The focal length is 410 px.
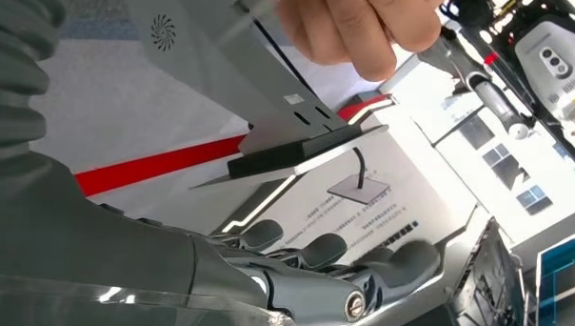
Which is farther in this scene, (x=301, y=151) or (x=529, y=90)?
(x=529, y=90)

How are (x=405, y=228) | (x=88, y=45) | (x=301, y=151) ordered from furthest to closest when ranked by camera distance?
(x=405, y=228), (x=88, y=45), (x=301, y=151)

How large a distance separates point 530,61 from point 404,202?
3.272 metres

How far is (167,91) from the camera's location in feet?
7.551

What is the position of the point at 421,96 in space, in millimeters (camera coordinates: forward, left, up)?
(5247, -1757, 868)

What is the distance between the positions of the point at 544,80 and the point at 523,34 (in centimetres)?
20.4

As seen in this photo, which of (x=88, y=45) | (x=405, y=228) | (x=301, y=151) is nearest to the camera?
(x=301, y=151)

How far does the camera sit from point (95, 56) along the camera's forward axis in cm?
173.1

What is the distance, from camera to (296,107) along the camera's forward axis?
38.38 inches

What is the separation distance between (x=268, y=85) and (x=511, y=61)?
47.77 inches

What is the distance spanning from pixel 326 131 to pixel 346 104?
4122 mm

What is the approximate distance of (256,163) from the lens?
0.946m

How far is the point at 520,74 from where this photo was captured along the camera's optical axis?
1.647 metres

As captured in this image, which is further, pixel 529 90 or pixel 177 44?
pixel 529 90

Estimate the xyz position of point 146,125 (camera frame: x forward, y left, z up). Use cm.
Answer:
(246.1, 82.2, 22.2)

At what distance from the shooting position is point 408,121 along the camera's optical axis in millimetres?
5399

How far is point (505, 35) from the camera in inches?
65.01

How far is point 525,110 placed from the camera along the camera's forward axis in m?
1.696

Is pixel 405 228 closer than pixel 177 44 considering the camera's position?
No

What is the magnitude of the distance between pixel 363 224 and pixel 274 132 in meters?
4.004

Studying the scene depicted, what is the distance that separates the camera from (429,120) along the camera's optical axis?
17.252 ft

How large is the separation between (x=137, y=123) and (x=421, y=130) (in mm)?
4001

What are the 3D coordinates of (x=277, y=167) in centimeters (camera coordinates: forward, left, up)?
(89.3, 2.0, -0.9)
